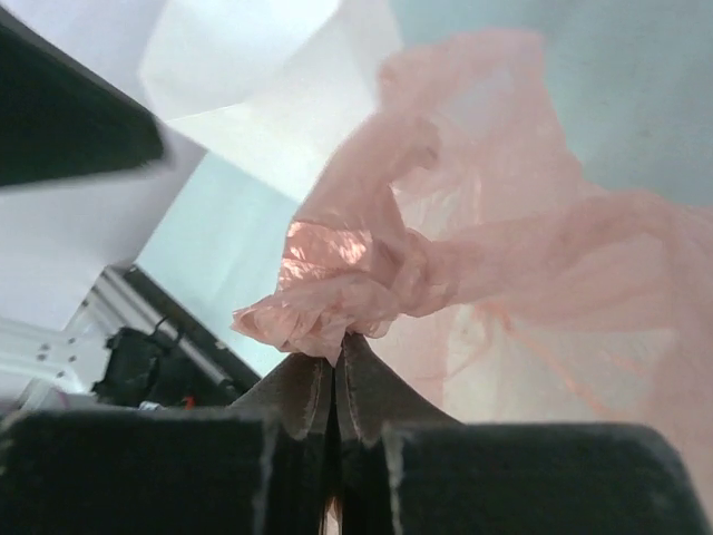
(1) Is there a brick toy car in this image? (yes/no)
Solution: no
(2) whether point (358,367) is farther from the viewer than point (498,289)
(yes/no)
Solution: no
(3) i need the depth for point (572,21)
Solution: about 574 millimeters
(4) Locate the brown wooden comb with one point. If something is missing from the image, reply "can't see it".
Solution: can't see it
